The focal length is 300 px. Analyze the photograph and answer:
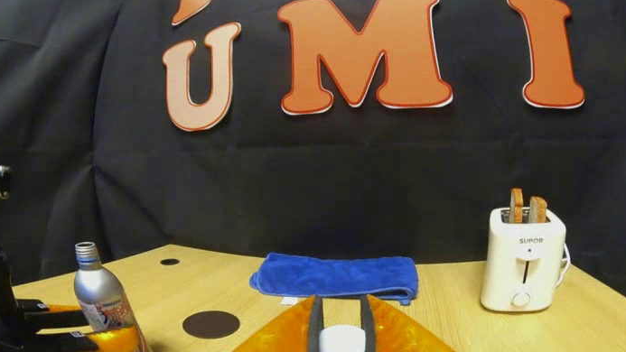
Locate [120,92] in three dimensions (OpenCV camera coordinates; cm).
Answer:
(-71.2, -33.8, 84.5)

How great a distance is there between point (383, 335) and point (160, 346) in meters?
0.410

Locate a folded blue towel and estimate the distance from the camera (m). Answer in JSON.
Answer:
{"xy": [335, 277], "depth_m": 0.538}

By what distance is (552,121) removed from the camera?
1.358 ft

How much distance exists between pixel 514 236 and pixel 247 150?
571 millimetres

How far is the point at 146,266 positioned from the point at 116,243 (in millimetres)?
373

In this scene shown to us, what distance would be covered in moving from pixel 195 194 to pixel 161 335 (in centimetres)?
45.6

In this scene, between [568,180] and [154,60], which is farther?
[154,60]

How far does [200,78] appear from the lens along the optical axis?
2.311 ft

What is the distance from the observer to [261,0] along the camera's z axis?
63.0 cm

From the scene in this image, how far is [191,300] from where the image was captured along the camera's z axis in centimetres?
48.8

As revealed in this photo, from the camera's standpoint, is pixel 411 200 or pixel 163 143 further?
pixel 163 143

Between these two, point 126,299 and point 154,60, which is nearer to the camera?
point 126,299

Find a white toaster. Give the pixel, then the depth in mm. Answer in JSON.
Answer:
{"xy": [522, 272], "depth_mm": 300}

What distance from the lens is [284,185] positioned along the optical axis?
0.643m

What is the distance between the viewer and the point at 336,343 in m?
0.100

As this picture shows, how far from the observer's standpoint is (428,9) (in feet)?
1.586

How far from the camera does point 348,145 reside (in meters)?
0.582

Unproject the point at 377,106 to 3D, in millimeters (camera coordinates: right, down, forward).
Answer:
(127, -157, 551)

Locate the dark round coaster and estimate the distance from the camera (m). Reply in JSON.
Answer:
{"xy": [210, 324], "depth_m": 0.403}
